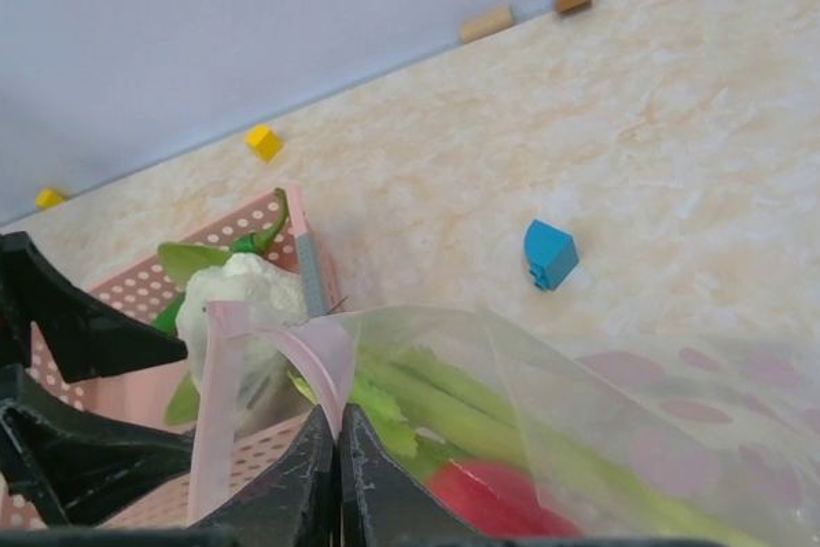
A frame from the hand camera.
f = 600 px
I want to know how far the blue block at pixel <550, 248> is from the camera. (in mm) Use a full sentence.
In camera coordinates, the blue block at pixel <550, 248> has a depth of 396 millimeters.
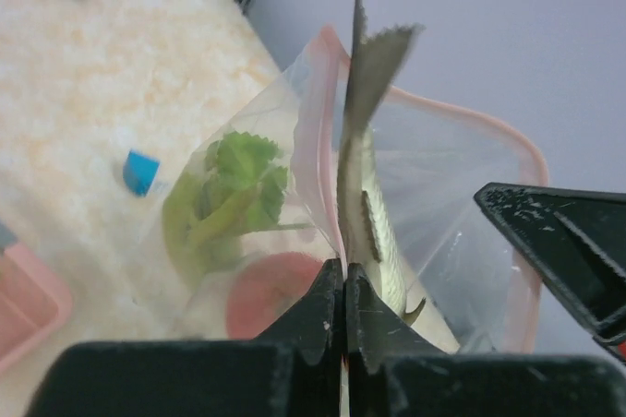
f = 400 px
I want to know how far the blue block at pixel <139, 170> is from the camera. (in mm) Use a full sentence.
In camera coordinates, the blue block at pixel <139, 170> has a depth of 415 millimeters.
